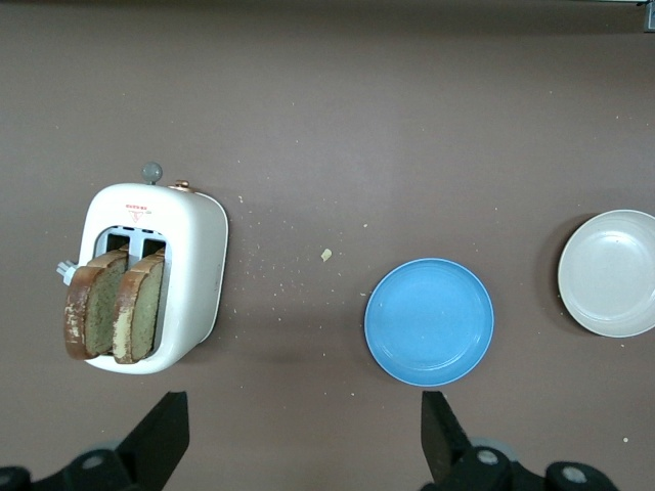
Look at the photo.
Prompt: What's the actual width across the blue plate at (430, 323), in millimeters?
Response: about 198 mm

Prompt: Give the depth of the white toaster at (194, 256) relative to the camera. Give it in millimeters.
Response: about 465 mm

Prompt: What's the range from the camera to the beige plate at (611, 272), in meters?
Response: about 0.616 m

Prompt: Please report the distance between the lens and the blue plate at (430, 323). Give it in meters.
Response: about 0.617 m

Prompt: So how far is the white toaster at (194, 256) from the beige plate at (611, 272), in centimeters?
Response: about 61.9 cm

